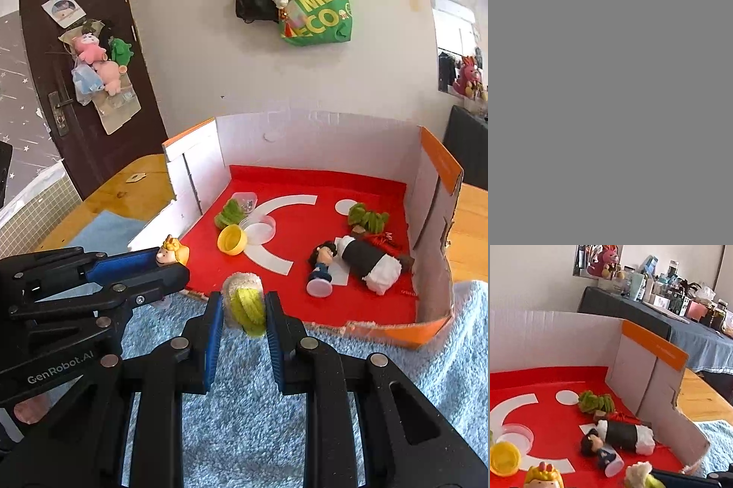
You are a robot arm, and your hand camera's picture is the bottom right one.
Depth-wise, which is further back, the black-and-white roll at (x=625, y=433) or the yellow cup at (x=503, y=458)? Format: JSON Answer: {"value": "black-and-white roll"}
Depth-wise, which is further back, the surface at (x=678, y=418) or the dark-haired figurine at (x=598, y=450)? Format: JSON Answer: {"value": "surface at (x=678, y=418)"}
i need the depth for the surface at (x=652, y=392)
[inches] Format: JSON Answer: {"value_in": 12.2}
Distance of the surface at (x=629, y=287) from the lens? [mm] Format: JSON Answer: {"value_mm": 1277}
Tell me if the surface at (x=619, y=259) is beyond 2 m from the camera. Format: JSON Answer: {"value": false}
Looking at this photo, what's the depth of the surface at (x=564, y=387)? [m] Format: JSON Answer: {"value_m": 0.335}
